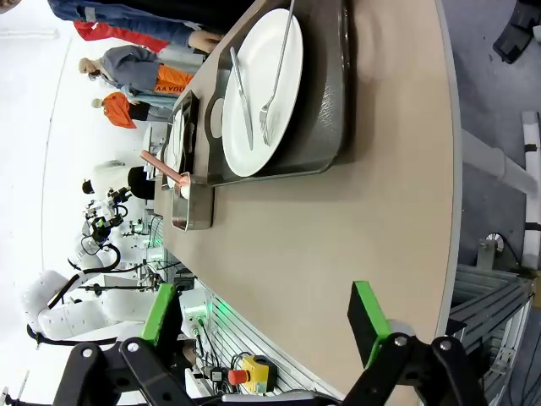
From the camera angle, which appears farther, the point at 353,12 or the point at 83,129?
the point at 83,129

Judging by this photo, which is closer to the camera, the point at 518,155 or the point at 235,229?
the point at 235,229

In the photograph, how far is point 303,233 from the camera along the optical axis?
350 mm

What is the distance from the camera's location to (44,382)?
291.1 cm

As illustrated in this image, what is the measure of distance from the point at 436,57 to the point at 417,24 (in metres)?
0.04

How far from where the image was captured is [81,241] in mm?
1116

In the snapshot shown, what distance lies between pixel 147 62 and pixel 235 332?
8.595 ft

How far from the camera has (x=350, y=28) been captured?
0.937 feet

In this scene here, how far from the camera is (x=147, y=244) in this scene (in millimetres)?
2809

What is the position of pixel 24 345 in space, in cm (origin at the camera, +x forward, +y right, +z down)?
(287.0, -336.2, 186.3)

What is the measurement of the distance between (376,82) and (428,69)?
5.8 centimetres

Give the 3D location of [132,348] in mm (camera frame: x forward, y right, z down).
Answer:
(92, -49, 49)

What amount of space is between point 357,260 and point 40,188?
13.420 ft

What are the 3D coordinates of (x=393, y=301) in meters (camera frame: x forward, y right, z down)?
(0.231, 0.100, 0.077)

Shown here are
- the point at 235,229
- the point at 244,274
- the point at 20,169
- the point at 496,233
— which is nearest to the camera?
the point at 244,274

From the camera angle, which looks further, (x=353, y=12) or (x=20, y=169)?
(x=20, y=169)

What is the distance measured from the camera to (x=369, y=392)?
78 mm

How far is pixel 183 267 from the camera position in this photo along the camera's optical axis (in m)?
2.18

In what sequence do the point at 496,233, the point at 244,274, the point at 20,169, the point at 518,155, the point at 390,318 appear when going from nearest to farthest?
the point at 390,318 < the point at 244,274 < the point at 518,155 < the point at 496,233 < the point at 20,169

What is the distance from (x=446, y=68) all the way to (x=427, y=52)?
2.6cm

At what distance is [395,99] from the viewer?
0.24 metres

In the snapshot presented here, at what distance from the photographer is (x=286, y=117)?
356 millimetres

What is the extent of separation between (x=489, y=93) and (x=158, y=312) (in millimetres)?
1219
